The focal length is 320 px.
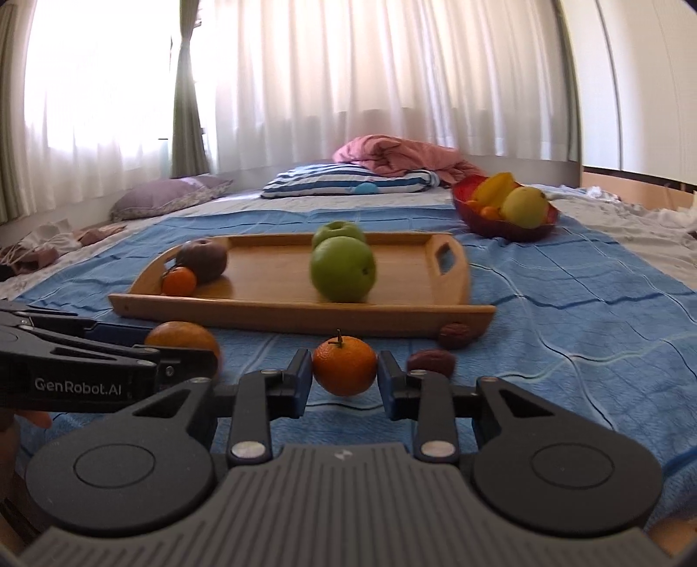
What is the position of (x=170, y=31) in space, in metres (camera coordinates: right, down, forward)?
(-1.119, -1.579, 1.400)

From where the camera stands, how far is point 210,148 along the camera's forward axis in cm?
175.8

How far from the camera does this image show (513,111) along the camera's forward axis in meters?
1.46

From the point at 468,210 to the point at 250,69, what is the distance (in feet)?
5.60

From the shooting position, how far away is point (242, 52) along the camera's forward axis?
1.52 meters

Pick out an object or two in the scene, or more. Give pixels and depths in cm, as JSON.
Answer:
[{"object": "small stemmed mandarin", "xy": [344, 364], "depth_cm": 13.1}]

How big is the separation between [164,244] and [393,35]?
5.424 feet

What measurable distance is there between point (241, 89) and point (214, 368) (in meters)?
1.92

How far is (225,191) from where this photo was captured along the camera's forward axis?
1.80 metres

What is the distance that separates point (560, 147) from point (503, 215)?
150.4 centimetres

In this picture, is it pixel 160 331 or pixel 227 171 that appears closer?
pixel 160 331

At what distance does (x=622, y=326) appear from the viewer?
0.20 m

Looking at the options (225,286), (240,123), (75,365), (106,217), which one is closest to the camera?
(75,365)

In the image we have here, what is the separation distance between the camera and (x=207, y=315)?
268mm

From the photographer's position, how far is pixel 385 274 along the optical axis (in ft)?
1.18

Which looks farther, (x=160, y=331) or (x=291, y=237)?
(x=291, y=237)

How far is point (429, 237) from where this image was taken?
455 millimetres

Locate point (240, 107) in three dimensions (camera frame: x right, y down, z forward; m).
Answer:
(-0.615, -1.002, 1.660)
